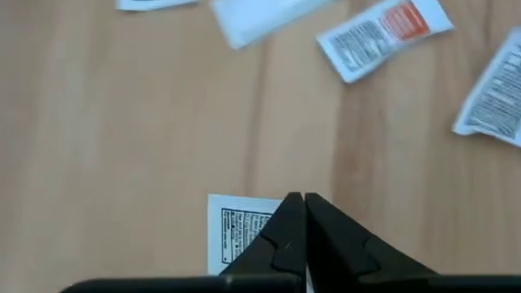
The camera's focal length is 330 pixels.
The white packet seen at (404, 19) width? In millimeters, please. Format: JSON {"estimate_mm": 28}
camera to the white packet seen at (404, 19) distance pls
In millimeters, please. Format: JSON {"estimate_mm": 172}
